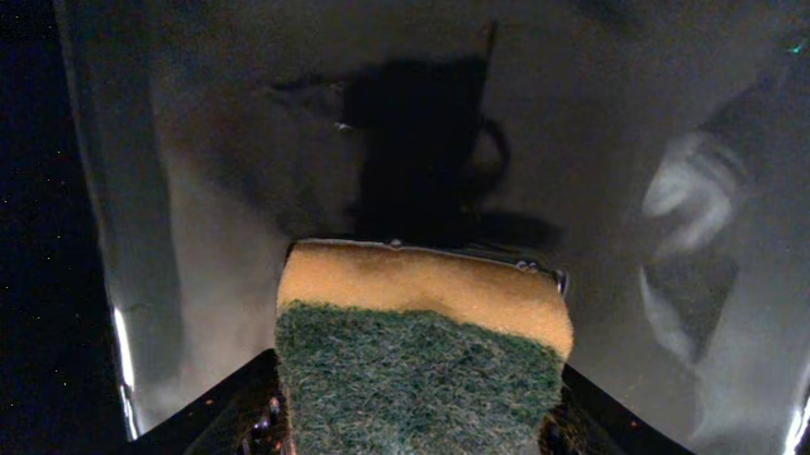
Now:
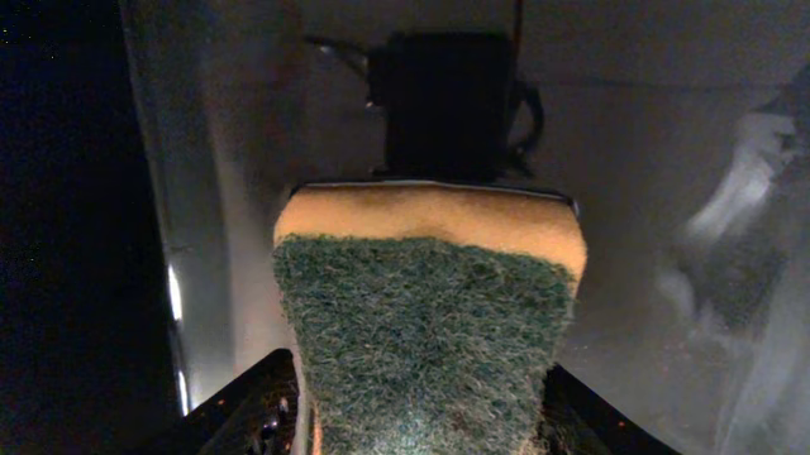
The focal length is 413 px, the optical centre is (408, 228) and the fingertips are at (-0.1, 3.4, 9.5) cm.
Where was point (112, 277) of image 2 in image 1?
[56, 344]
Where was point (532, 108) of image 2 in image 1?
[496, 141]
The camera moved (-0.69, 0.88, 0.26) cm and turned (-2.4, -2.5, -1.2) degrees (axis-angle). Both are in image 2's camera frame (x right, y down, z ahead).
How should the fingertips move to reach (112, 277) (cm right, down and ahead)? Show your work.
Same point in image 1: (56, 344)
Lens distortion: small
Without the rotation = (56, 344) rotated by (2.4, 2.5, 1.2) degrees = (87, 315)
Shift in y = 315 − 277 = 38 px
Pixels from centre = 315 − 228 = 87 px
Depth = (focal length × move down − pixels from centre × move ahead) ÷ shift = (413 × 0.88 − 87 × 0.26) ÷ 38 = (363.44 − 22.62) ÷ 38 = 340.82 ÷ 38 = 9.0 cm
Right of the camera = (x − centre x) × depth ÷ focal length = (112 − 408) × 9.0 ÷ 413 = -6.5 cm
Down from the camera = (y − centre y) × depth ÷ focal length = (277 − 228) × 9.0 ÷ 413 = 1.1 cm
From the fingertips = (right, down, depth) − fingertips = (-6.5, 1.1, 9.0) − (-0.1, 3.4, 9.5) = (-6.4, -2.3, -0.5) cm
Between the fingers? no
